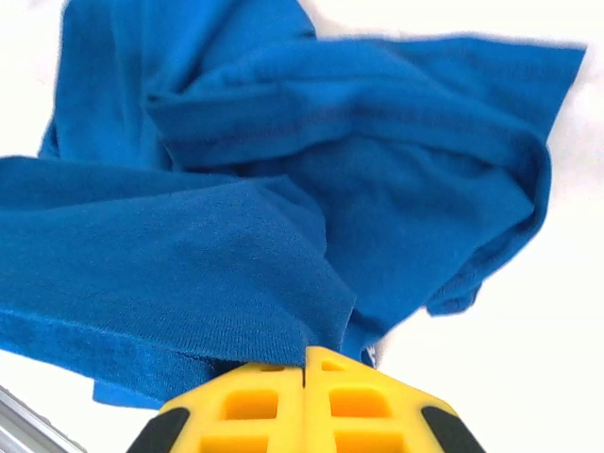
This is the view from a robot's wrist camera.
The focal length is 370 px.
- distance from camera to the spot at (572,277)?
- 197 mm
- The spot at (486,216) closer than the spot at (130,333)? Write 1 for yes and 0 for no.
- 0
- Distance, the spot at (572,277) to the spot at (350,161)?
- 134 mm
